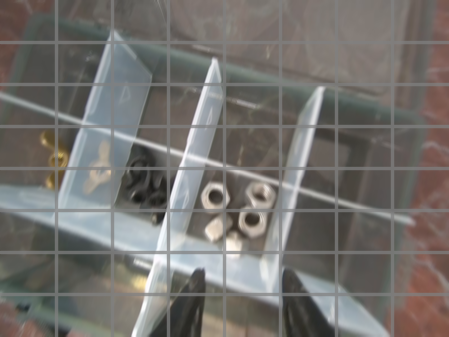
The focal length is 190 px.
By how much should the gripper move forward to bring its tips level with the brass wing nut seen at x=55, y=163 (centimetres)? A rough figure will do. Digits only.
10
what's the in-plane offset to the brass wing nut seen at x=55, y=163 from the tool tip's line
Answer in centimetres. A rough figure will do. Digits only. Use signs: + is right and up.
[-17, 1]
